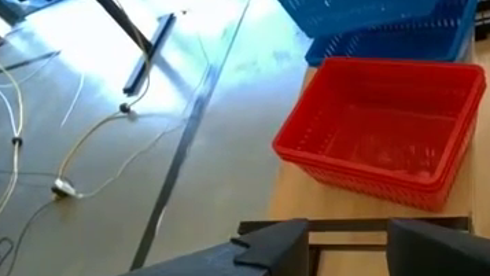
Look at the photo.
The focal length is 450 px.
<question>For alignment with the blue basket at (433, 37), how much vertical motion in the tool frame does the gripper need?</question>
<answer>up by 2.4 cm</answer>
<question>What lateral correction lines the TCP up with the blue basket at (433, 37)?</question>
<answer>right by 11.9 cm</answer>
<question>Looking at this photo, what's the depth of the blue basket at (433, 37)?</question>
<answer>roughly 45.9 cm</answer>
